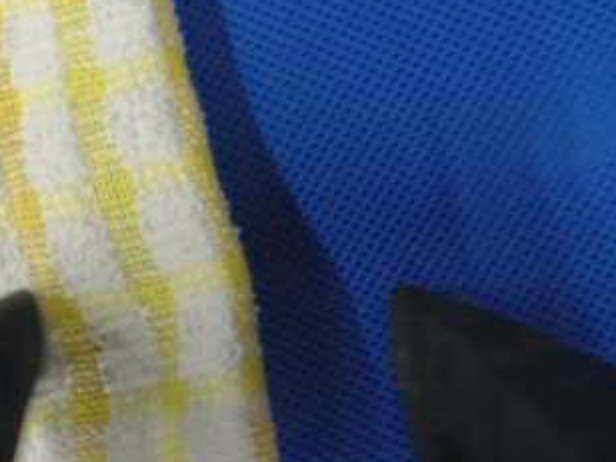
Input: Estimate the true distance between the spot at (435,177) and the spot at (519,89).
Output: Roughly 1.5 cm.
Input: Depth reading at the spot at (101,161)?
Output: Roughly 16.2 cm.
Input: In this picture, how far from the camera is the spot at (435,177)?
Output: Roughly 16.4 cm.
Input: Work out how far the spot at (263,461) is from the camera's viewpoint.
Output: Roughly 15.7 cm.
